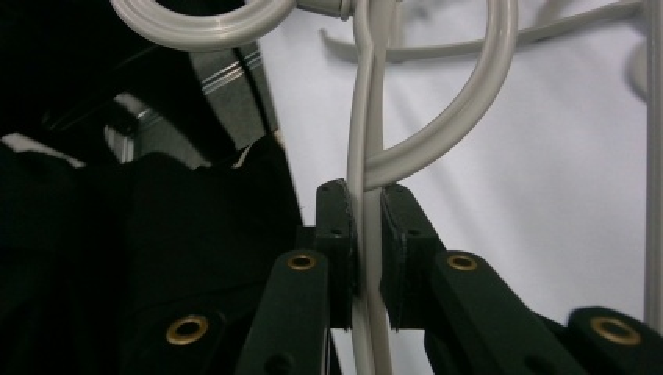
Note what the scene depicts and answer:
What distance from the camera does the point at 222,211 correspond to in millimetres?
343

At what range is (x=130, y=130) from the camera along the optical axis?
6.636ft

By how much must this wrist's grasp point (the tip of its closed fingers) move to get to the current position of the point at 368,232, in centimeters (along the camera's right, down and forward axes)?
(0.1, 0.6, -2.1)

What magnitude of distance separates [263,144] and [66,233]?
232 millimetres

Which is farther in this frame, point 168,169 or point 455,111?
point 168,169

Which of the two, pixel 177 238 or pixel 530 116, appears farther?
pixel 177 238

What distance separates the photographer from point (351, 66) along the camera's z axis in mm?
298

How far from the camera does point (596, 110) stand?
20.9 cm

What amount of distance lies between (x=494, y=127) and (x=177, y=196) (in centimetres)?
30.9

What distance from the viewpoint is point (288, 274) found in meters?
0.066

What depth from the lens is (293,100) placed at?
304 millimetres

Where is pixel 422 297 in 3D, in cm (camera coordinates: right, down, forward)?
(2.0, 2.4, 7.4)

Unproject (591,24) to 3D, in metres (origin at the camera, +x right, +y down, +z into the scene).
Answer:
(0.181, -0.113, 0.234)

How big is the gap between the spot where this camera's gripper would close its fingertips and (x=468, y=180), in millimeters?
134

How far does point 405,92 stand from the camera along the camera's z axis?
0.871 feet

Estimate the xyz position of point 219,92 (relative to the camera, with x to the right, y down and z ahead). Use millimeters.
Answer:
(-536, -455, 1636)

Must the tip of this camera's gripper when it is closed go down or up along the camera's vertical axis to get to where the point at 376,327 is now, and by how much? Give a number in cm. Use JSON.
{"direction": "down", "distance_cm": 3.0}

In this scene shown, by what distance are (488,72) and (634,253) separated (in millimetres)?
155

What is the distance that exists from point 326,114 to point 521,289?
188 mm

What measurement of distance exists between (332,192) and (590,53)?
23.5cm

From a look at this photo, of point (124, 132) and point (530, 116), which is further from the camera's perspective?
point (124, 132)

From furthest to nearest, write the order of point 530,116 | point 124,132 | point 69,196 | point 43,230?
point 124,132 → point 69,196 → point 43,230 → point 530,116

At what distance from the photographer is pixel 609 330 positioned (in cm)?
5.3

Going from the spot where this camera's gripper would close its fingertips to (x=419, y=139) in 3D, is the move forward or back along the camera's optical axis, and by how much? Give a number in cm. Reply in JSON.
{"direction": "back", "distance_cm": 2.3}

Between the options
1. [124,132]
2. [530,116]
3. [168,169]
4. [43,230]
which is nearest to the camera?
[530,116]

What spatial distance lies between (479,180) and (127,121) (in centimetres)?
230.7

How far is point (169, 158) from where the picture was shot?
1.391ft
